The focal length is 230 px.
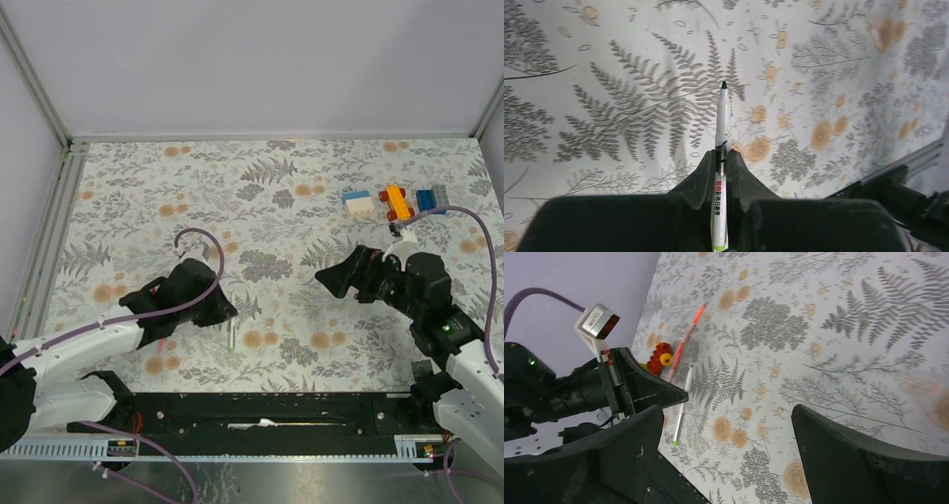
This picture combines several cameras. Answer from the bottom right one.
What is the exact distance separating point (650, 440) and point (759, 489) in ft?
0.757

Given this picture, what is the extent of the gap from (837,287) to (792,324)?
0.230ft

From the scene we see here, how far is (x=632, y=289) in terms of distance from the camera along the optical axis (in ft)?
2.494

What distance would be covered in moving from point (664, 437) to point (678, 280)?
38.7 centimetres

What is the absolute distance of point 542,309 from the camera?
2.037ft

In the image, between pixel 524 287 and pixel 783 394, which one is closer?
pixel 783 394

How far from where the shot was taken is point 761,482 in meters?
0.305

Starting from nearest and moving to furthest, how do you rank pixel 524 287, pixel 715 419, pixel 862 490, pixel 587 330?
1. pixel 862 490
2. pixel 587 330
3. pixel 715 419
4. pixel 524 287

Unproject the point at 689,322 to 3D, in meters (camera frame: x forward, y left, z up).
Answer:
(0.504, 0.088, 0.129)

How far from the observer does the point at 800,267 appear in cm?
33.0

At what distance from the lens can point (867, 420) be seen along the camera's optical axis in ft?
0.775

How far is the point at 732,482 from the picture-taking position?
13.32 inches

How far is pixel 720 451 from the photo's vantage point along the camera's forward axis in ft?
1.205

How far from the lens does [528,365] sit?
243 millimetres

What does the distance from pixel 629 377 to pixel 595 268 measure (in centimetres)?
55.9

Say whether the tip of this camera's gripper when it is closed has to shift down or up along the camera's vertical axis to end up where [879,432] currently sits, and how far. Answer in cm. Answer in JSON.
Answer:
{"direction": "down", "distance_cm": 3.4}

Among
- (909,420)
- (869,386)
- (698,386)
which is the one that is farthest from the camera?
(698,386)

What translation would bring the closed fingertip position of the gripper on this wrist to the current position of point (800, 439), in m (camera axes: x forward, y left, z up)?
(-0.017, -0.043, -0.016)

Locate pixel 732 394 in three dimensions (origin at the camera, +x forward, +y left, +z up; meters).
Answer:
(0.373, -0.005, -0.023)

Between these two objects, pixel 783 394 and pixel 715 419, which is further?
pixel 715 419

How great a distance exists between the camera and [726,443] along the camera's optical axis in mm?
361

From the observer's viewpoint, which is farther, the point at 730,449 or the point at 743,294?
the point at 743,294

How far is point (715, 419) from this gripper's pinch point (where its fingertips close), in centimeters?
24.5

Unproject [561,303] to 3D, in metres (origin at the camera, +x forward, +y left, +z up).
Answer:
(0.644, 0.480, 0.221)

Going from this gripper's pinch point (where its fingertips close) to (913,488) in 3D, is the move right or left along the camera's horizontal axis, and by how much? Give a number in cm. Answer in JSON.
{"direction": "right", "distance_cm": 4.5}

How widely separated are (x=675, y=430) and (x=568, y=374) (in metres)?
0.474

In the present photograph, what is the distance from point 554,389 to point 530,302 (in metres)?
0.494
